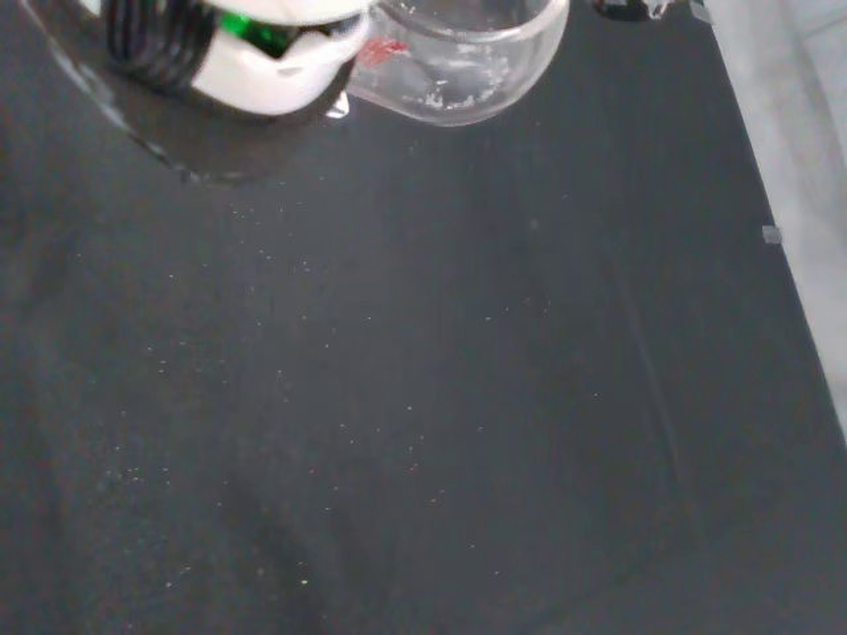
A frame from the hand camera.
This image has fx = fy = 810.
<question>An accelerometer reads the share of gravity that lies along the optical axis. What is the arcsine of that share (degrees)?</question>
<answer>43</answer>
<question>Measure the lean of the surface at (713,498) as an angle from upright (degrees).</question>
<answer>90</answer>
